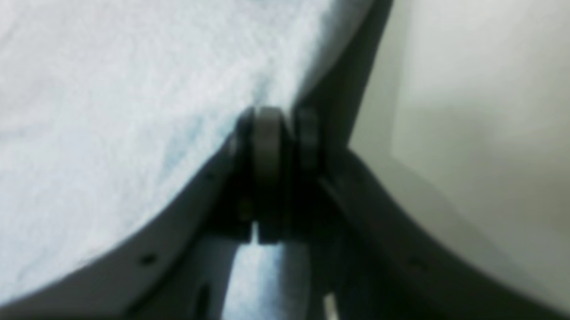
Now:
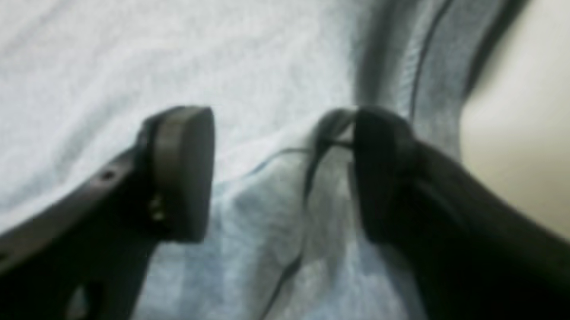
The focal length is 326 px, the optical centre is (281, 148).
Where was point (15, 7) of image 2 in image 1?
[7, 73]
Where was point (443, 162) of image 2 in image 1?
on the gripper
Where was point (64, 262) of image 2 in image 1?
on the gripper
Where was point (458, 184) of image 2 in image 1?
on the gripper
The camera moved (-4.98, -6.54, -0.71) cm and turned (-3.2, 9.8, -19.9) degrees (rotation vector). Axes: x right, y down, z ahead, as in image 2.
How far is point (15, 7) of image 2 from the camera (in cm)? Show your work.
In image 1: (7, 73)
Lens distortion: small
Without the rotation = (7, 73) rotated by (3.2, -9.8, 19.9) degrees = (-55, -80)
Shift in y = -80 − 7 = -87 px
Pixels from centre = -80 − 148 = -228 px
Depth = (focal length × move down − pixels from centre × move ahead) / shift = (326 × (-6.54) − (-228) × (-0.71)) / (-87) = (-2132.04 − 161.88) / (-87) = -2293.92 / (-87) = 26.4 cm
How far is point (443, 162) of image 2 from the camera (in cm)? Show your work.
In image 1: it moves with the camera, so can't triangulate
Depth ≈ 8.1 cm
